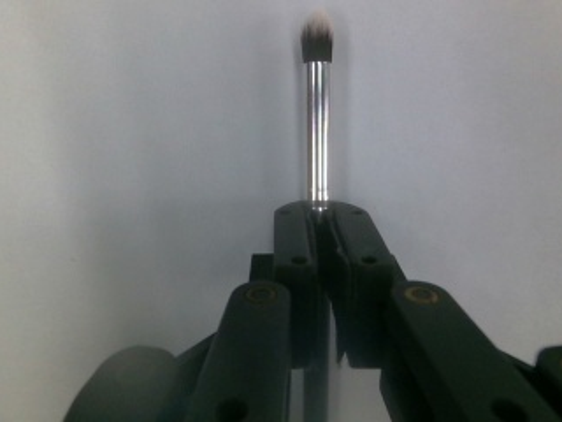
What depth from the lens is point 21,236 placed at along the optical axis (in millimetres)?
113

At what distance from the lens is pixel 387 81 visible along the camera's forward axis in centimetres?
10.4

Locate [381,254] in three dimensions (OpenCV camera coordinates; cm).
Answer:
(1.9, 0.8, 7.3)

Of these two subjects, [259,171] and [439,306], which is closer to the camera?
[439,306]

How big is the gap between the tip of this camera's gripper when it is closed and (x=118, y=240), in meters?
0.06

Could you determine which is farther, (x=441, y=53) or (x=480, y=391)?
(x=441, y=53)

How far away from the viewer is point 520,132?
105mm

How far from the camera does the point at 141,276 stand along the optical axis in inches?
4.51

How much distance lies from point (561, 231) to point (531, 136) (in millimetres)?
29

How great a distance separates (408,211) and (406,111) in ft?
0.09

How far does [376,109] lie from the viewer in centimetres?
10.5

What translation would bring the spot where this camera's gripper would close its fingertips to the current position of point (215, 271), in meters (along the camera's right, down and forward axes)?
(-0.029, 0.012, 0.001)

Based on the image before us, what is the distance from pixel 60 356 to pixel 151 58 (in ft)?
0.31

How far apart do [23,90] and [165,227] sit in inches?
2.16

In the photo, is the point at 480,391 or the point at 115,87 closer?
the point at 480,391

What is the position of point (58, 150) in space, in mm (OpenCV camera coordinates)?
(-64, -17, 109)

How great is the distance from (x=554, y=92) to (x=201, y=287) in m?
0.11

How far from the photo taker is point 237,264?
113mm

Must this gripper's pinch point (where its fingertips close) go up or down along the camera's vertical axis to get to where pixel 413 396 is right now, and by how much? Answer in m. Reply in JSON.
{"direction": "down", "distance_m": 0.023}

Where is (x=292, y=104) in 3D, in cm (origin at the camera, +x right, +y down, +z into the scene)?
(0.3, -2.9, 10.5)

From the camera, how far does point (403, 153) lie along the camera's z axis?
4.21 inches

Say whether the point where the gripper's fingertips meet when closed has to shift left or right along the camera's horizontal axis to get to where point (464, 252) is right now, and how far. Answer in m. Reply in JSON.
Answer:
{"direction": "right", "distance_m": 0.044}

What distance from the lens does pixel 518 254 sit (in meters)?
0.11

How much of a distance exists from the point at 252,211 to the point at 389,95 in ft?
0.16

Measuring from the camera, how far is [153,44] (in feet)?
0.34
